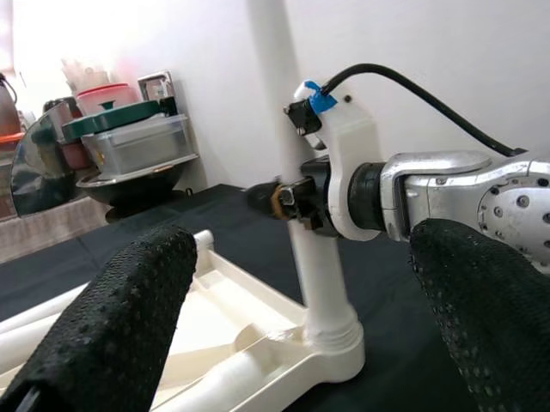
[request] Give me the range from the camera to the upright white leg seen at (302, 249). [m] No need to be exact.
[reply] 0.28 metres
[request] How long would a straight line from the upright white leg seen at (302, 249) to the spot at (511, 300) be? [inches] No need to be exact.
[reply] 9 inches
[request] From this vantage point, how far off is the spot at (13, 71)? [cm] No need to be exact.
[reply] 119 centimetres
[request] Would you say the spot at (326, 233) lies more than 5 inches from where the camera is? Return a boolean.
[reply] true
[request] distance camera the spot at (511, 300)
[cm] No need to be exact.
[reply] 7 centimetres
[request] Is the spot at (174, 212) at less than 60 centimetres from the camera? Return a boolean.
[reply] false
